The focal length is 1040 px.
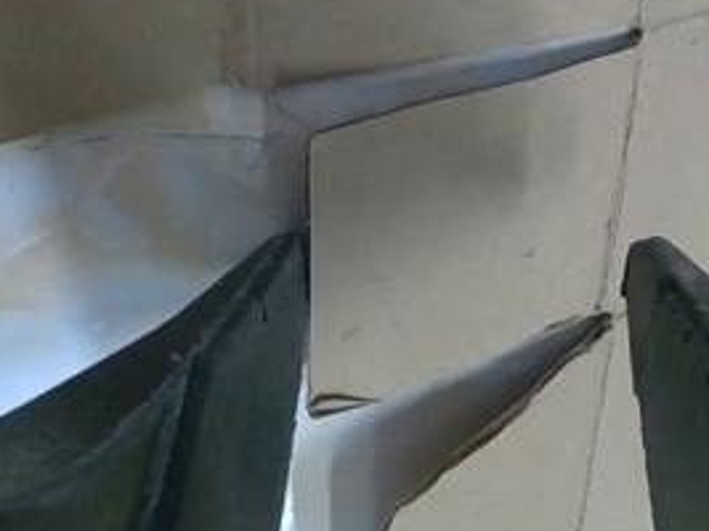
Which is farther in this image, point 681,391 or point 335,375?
point 335,375

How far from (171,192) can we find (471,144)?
0.046 metres

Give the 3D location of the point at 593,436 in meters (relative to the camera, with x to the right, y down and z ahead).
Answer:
(0.050, 0.035, 0.217)

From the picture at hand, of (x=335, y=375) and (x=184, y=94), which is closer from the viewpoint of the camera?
(x=184, y=94)

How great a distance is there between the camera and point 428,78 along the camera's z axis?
0.481 ft

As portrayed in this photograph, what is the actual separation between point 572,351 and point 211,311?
0.321ft

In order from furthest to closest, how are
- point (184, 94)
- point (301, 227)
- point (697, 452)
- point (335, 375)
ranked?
point (335, 375)
point (301, 227)
point (184, 94)
point (697, 452)

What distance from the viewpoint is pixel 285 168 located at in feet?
0.480

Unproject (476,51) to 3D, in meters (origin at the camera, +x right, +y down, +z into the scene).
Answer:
(0.018, -0.031, 0.147)

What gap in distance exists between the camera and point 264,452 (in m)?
0.122

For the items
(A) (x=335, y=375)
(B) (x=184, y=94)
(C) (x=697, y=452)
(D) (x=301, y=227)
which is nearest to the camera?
(C) (x=697, y=452)

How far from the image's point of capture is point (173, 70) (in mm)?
131

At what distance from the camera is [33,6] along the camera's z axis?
0.391 ft

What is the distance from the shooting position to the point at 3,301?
5.56 inches

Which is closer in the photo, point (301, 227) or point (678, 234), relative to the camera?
point (301, 227)

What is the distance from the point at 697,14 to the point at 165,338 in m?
0.102

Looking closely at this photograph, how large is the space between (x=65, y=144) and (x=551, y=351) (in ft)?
0.334

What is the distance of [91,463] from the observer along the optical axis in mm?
78

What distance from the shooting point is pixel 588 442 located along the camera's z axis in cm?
21.8

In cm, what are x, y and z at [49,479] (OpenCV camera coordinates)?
(-2.0, 1.4, 7.3)

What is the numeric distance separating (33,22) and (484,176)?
7.2cm

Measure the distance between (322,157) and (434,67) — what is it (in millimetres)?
20

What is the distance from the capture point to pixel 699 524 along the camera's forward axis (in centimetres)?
10.3
